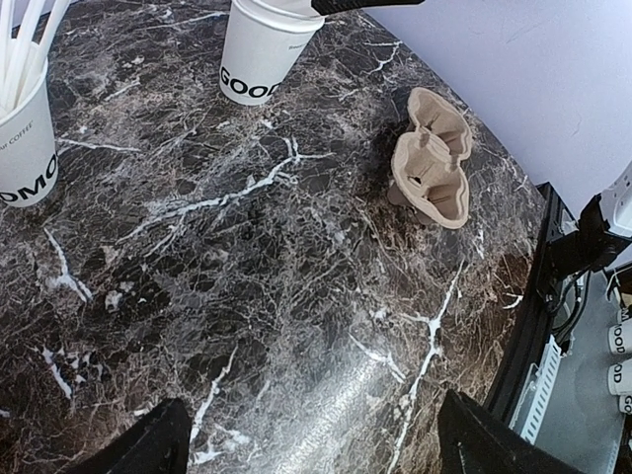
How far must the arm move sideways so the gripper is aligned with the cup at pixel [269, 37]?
left: 3.5 centimeters
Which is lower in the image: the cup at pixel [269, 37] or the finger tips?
the finger tips
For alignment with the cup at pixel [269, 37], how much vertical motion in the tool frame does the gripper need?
up: 13.9 centimeters
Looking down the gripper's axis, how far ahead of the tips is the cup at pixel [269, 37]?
22.7 centimeters
